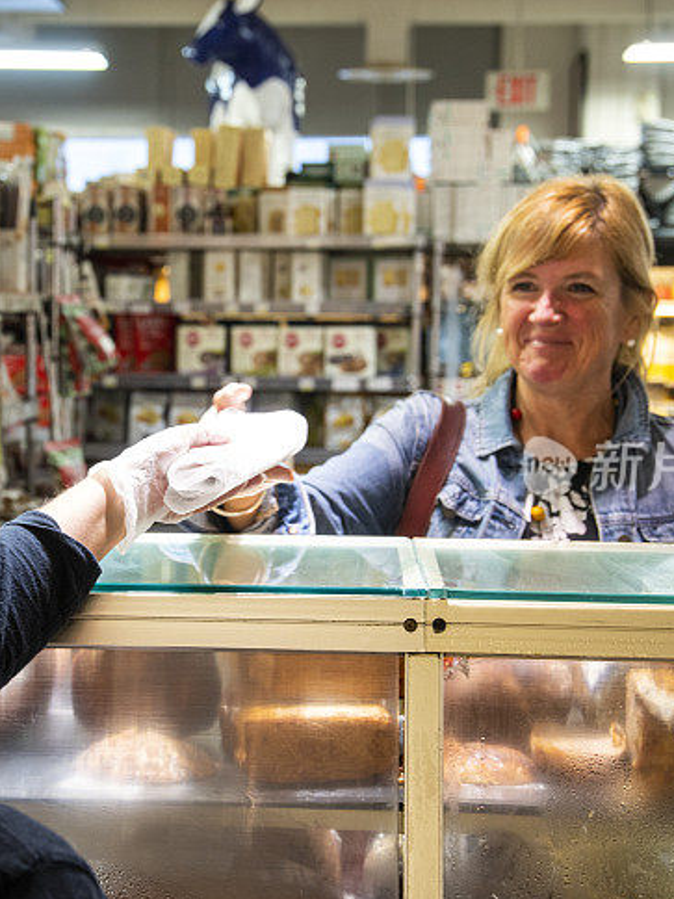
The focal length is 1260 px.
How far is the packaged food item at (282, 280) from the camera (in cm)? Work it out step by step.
Endpoints: (280, 251), (280, 302)
True size ≈ 29.0 cm
Size in the image = 302 − 251 = 51 px
Depth = focal length × true size / size in the image = 1260 × 29.0 / 51 = 716.5 cm
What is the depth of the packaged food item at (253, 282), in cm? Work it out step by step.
Endpoints: (253, 251), (251, 307)
True size ≈ 31.6 cm
Size in the image = √((253 − 251)² + (307 − 251)²) = 56 px
Depth = focal length × true size / size in the image = 1260 × 31.6 / 56 = 711.0 cm
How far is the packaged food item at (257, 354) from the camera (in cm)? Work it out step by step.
Endpoints: (254, 325), (254, 377)
True size ≈ 30.1 cm
Size in the image = 377 − 325 = 52 px
Depth = focal length × true size / size in the image = 1260 × 30.1 / 52 = 729.3 cm
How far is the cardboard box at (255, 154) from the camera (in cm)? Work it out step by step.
Endpoints: (253, 127), (254, 189)
True size ≈ 35.3 cm
Size in the image = √((254 − 253)² + (189 − 127)²) = 62 px
Depth = focal length × true size / size in the image = 1260 × 35.3 / 62 = 717.4 cm
